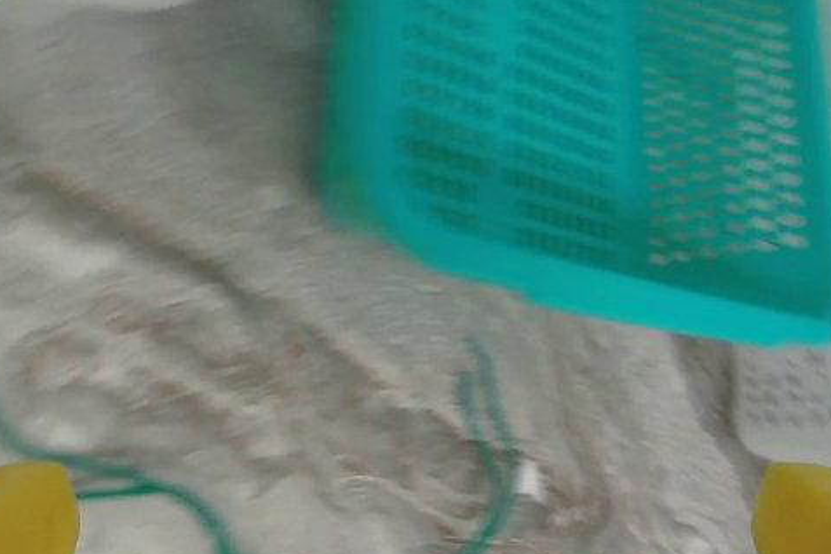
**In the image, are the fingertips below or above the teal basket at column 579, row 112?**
below

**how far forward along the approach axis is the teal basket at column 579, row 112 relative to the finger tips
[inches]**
12.4in

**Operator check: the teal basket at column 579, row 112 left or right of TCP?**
right

